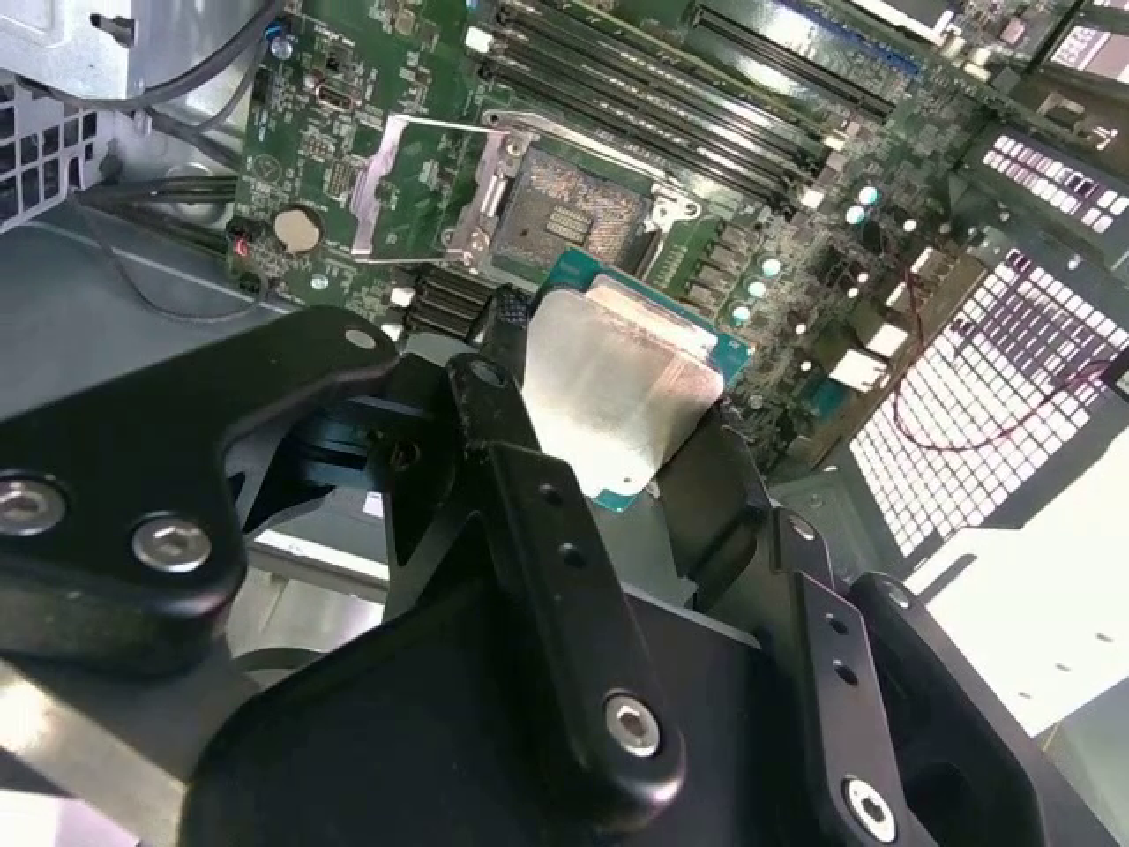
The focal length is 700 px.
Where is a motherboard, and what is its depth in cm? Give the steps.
Position in the image: (750, 154)
Edges: (230, 237), (960, 237)
Span in the image = 960 - 230 = 730 px
Real span ≈ 32.4 cm
Distance = focal length · real span / span in the image = 700 · 32.4 / 730 = 31.1 cm
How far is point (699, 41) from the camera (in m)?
0.270
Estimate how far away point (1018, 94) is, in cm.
25.5
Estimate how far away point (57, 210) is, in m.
0.315
